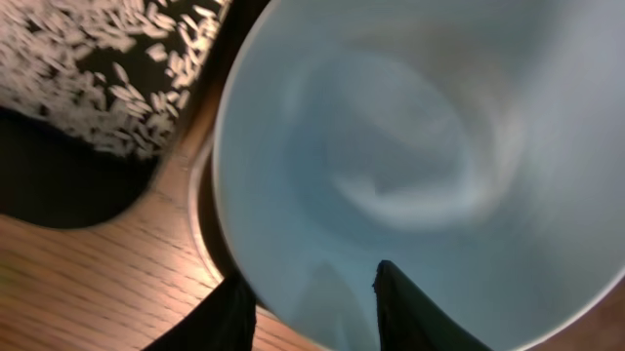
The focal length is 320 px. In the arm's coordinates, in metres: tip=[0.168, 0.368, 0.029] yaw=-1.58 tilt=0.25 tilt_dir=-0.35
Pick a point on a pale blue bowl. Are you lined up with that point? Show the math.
Pale blue bowl: pixel (420, 149)
Where the gripper would land: (301, 240)
Error right in the picture ~ 0.047 m
Error up in the picture ~ 0.038 m
Picture right, in the arm's axes = (cos(yaw), sin(yaw)) = (cos(-1.58), sin(-1.58)) = (-0.009, -1.000)
Picture up, in the arm's axes = (-sin(yaw), cos(yaw)) = (1.000, -0.009)
Move = error right * picture right + error up * picture up = 0.047 * (-0.009, -1.000) + 0.038 * (1.000, -0.009) = (0.038, -0.047) m
New position = tip + move = (0.168, 0.368) + (0.038, -0.047) = (0.206, 0.321) m
Length of the move = sqrt(0.038**2 + (-0.047)**2) = 0.060 m
Lined up (within 0.02 m)? 0.060 >= 0.02, so no
